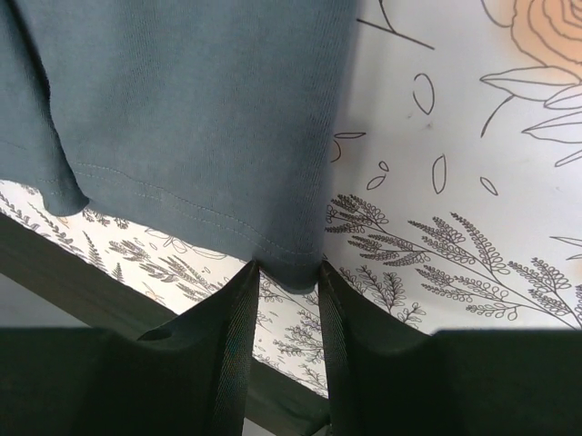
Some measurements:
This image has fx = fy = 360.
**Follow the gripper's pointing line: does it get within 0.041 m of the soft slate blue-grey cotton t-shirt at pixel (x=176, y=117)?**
No

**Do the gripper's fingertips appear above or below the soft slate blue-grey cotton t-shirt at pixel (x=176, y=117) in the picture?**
Below.

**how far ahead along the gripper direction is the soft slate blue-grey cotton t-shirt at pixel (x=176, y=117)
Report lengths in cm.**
2.7 cm forward.

